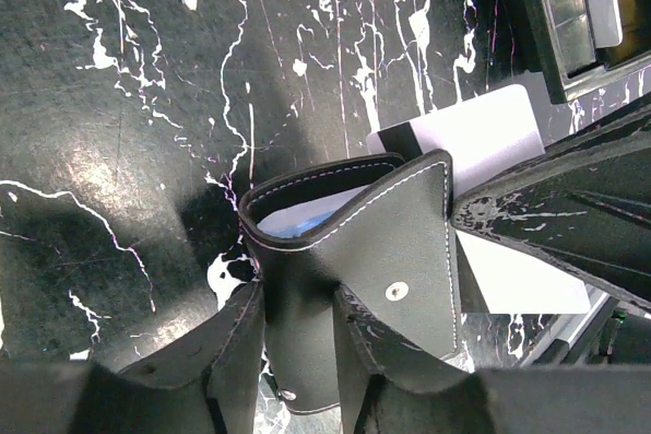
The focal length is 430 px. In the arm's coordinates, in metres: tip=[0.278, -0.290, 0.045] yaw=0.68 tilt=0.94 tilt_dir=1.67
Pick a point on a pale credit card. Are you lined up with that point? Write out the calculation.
Pale credit card: at (487, 136)
Where the gripper would land if it went straight down: (297, 293)
Gap right in the image ≈ 0.038 m
Gap up in the image ≈ 0.053 m
Image right, in the arm's axes = (cos(yaw), sin(yaw)) = (cos(0.68), sin(0.68)) = (0.778, 0.629)
Image up, in the arm's axes = (-sin(yaw), cos(yaw)) = (-0.629, 0.778)
Move = gap right · image right + gap up · image up = 0.038 · (0.778, 0.629) + 0.053 · (-0.629, 0.778) = (-0.004, 0.065) m
Target = tip + move = (0.278, -0.290) + (-0.004, 0.065) = (0.274, -0.225) m
Distance to move = √((-0.004)² + 0.065²) = 0.065 m
Lined up (within 0.02 m)? 0.065 ≥ 0.02, so no
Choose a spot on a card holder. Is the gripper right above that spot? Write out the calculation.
Card holder: at (389, 245)
Where the gripper would land if it went straight down: (297, 293)
Gap right in the image ≈ 0.022 m
Gap up in the image ≈ 0.018 m
Image right, in the arm's axes = (cos(yaw), sin(yaw)) = (cos(0.68), sin(0.68)) = (0.778, 0.629)
Image up, in the arm's axes = (-sin(yaw), cos(yaw)) = (-0.629, 0.778)
Move = gap right · image right + gap up · image up = 0.022 · (0.778, 0.629) + 0.018 · (-0.629, 0.778) = (0.006, 0.028) m
Target = tip + move = (0.278, -0.290) + (0.006, 0.028) = (0.284, -0.262) m
Distance to move = √(0.006² + 0.028²) = 0.029 m
Lined up (within 0.02 m)? 0.029 ≥ 0.02, so no
